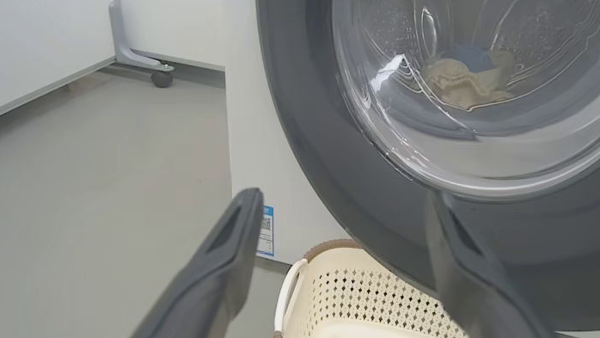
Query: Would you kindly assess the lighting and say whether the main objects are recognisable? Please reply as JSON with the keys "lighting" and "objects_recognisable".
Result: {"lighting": "bright", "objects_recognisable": true}
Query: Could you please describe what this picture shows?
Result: Two dark gripper fingers are in front of a white front-loading washing machine with a dark door ring and some cloth inside, with a cream perforated basket below it on a grey floor.
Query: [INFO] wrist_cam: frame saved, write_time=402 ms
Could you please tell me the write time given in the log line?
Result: The write time is 402 ms.
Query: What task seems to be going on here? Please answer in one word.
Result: Laundry
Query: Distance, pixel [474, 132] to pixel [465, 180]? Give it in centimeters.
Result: 5.9 cm
